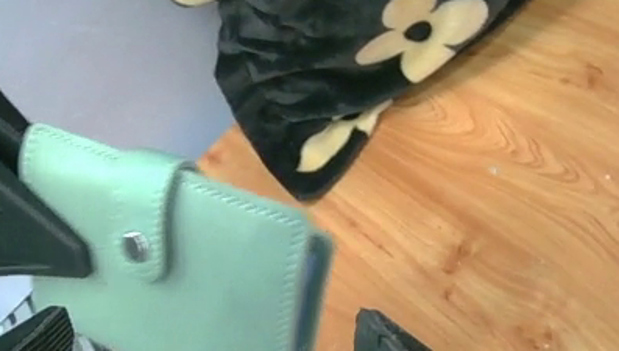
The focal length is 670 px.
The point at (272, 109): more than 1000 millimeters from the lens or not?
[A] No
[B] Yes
A

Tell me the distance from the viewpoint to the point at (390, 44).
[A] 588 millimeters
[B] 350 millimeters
A

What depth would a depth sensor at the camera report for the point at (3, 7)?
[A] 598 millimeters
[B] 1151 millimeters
A

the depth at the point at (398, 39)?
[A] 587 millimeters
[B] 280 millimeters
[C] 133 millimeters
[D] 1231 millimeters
A

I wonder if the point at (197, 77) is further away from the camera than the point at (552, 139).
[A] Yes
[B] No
A

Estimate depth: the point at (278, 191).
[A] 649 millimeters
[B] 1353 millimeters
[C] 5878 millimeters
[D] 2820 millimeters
A

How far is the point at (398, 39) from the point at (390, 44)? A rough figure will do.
7 millimeters.

